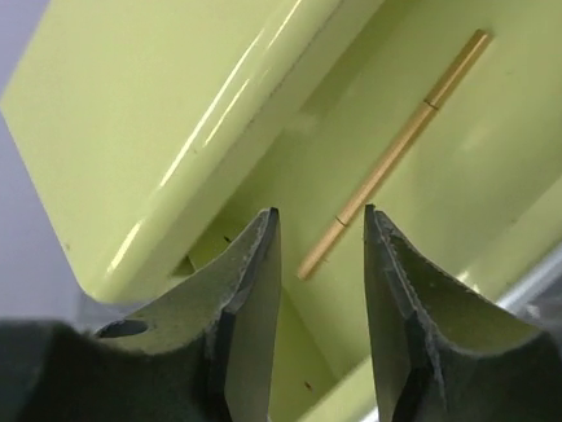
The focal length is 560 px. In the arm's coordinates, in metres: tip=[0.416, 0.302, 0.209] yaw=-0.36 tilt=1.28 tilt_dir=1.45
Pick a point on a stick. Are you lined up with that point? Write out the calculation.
Stick: at (396, 152)
Spot straight below the gripper: (553, 278)
Gap right in the picture ≈ -0.041 m
Gap up in the picture ≈ 0.056 m
Picture right, in the arm's axes = (cos(yaw), sin(yaw)) = (cos(-0.36), sin(-0.36)) = (0.936, -0.352)
Picture up, in the arm's axes = (-sin(yaw), cos(yaw)) = (0.352, 0.936)
Move = gap right × picture right + gap up × picture up = -0.041 × (0.936, -0.352) + 0.056 × (0.352, 0.936) = (-0.019, 0.067) m
New position = tip + move = (0.416, 0.302) + (-0.019, 0.067) = (0.397, 0.369) m
Distance to move = √((-0.019)² + 0.067²) = 0.070 m
Lined up (within 0.02 m)? 0.070 ≥ 0.02, so no
